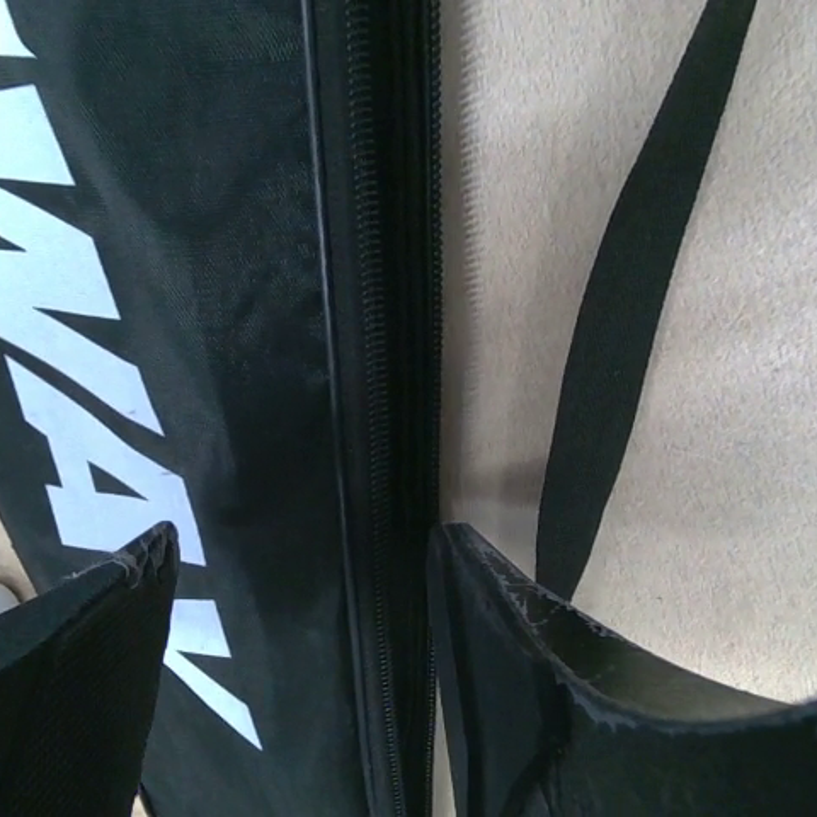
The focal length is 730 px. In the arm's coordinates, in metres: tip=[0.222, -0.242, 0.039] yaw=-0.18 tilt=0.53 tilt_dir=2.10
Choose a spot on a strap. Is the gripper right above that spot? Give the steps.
Strap: pixel (628, 307)
Spot straight below the gripper: (334, 517)
Offset right in the image ≈ 0.051 m
Offset up in the image ≈ 0.048 m
Image right, in the arm's axes = (cos(yaw), sin(yaw)) = (cos(-0.18), sin(-0.18)) = (0.984, -0.179)
Image up, in the arm's axes = (-sin(yaw), cos(yaw)) = (0.179, 0.984)
Move = offset right · image right + offset up · image up = 0.051 · (0.984, -0.179) + 0.048 · (0.179, 0.984) = (0.059, 0.038) m
Goal = tip + move = (0.222, -0.242) + (0.059, 0.038) = (0.281, -0.204) m
Distance to move = √(0.059² + 0.038²) = 0.070 m
Lined up (within 0.02 m)? 0.070 ≥ 0.02, so no
